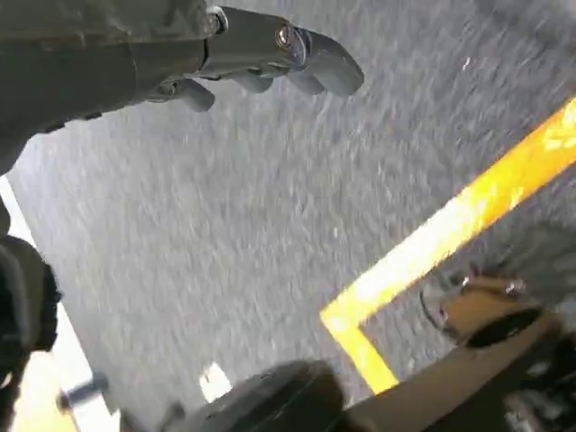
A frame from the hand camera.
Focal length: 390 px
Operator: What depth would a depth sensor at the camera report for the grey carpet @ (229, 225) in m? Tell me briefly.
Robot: About 0.895 metres from the camera.
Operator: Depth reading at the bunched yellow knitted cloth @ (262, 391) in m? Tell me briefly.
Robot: This photo doesn't show any bunched yellow knitted cloth.
